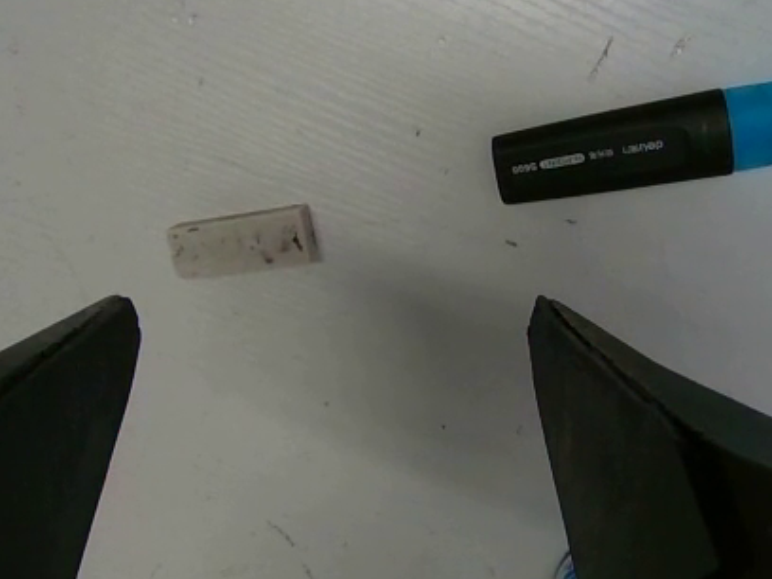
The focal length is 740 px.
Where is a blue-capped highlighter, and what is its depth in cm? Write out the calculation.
Position in the image: (718, 131)
Edge pixels: (662, 101), (677, 181)
Apparent span = √((677 - 662)² + (181 - 101)²) = 81 px
Actual span ≈ 2.6 cm
Distance from the camera = focal length · actual span / apparent span = 740 · 2.6 / 81 = 23.8 cm
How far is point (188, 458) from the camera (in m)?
0.315
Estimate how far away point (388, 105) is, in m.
0.259
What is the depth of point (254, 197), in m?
0.278
